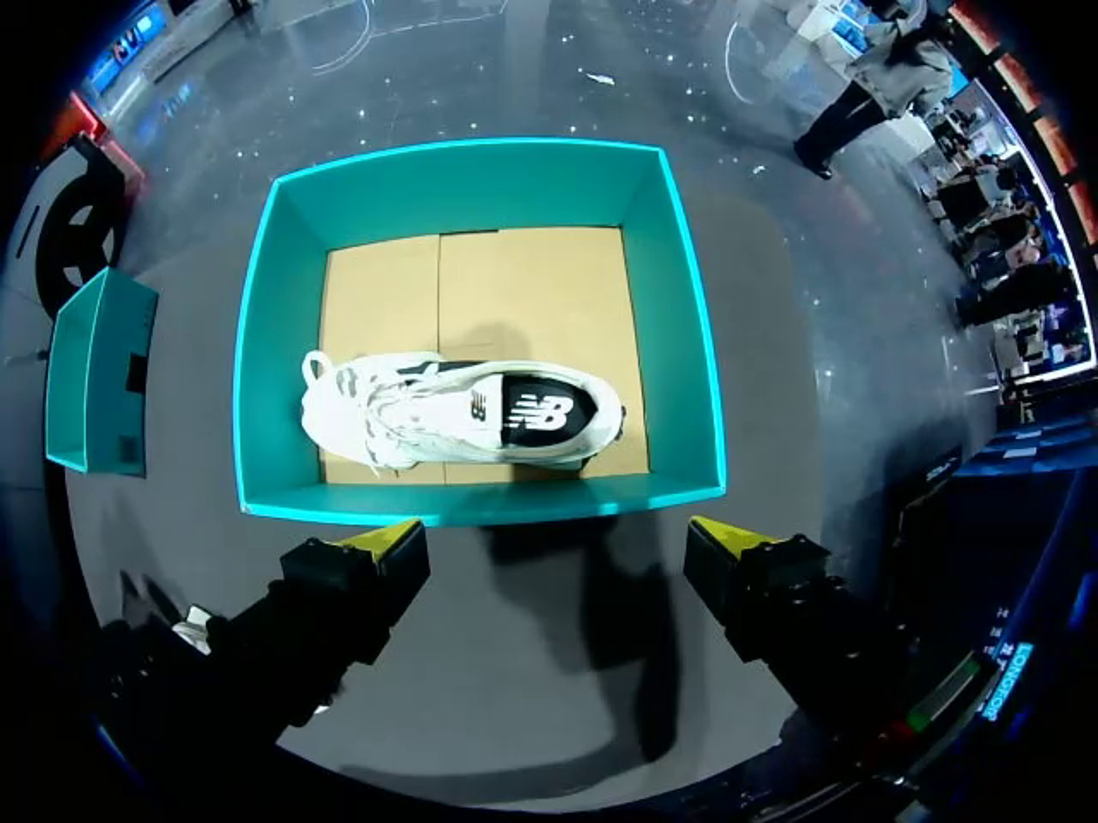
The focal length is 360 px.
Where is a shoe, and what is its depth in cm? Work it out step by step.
Location: (386, 410)
Edges: (463, 362), (463, 462)
Size in the image = 462 − 362 = 100 px
True size ≈ 7.4 cm
Depth = focal length × true size ÷ size in the image = 360 × 7.4 ÷ 100 = 26.6 cm
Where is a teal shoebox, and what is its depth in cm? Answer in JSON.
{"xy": [524, 180], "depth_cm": 30.1}
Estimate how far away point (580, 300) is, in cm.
38.1
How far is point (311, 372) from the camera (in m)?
0.304
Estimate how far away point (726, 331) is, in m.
0.409
